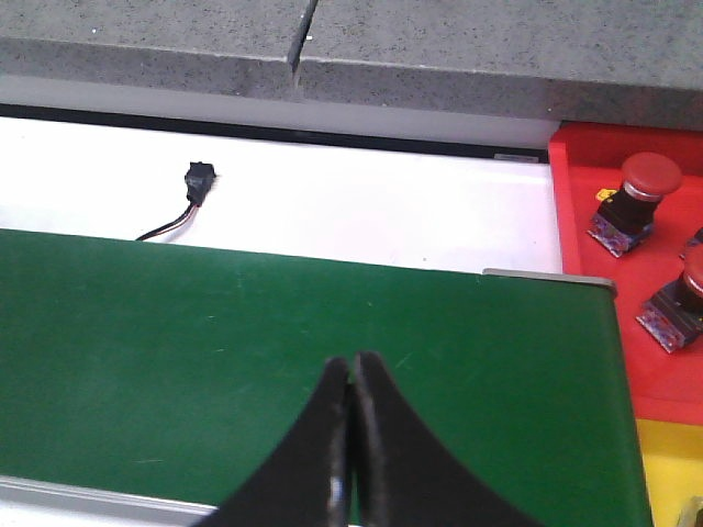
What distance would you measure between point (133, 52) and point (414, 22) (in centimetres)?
22.7

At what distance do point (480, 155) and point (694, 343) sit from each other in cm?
22.1

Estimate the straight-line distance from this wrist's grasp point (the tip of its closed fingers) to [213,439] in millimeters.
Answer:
186

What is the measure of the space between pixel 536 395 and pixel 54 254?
0.300 meters

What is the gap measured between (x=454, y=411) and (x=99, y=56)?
38.7 cm

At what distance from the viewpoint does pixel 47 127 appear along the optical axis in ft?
1.697

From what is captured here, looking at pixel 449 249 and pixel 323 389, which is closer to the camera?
pixel 323 389

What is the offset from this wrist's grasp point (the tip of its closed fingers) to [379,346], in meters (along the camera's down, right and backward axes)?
(0.022, 0.015, -0.187)

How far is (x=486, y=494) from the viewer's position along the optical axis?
2.56 inches

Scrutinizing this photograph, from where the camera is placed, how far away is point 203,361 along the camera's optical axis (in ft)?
0.987

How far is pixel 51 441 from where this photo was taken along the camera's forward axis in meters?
0.277

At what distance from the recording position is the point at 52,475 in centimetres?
26.7

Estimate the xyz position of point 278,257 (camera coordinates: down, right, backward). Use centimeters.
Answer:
(0.4, -4.4, -33.9)

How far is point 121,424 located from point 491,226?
0.990ft

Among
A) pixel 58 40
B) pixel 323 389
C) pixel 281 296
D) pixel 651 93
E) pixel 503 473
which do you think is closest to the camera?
pixel 323 389

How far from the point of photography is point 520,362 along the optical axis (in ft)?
0.976

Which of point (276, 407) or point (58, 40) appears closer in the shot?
point (276, 407)

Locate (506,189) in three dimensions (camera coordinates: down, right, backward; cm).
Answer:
(-5.3, 13.6, -46.2)

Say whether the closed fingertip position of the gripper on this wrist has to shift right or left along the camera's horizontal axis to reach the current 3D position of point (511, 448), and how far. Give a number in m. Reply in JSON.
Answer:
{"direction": "right", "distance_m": 0.078}

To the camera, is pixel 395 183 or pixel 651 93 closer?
pixel 651 93

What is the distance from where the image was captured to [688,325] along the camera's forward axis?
0.344m

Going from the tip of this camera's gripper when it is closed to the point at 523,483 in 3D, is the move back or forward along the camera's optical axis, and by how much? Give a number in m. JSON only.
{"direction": "forward", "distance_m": 0.145}

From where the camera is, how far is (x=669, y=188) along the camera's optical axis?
35.8 cm

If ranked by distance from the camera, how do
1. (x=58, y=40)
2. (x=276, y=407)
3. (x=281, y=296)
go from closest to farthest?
(x=276, y=407) → (x=281, y=296) → (x=58, y=40)

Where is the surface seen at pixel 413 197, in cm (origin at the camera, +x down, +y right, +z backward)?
(-4.6, 5.6, -45.9)

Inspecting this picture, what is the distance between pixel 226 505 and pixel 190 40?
1.423 feet

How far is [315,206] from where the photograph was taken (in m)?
0.455
